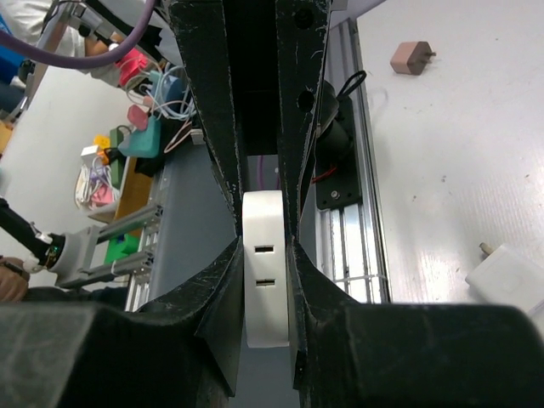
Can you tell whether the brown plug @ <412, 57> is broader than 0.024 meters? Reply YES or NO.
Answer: YES
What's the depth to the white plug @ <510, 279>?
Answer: 30.6 centimeters
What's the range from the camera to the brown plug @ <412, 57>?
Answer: 48.5 centimeters
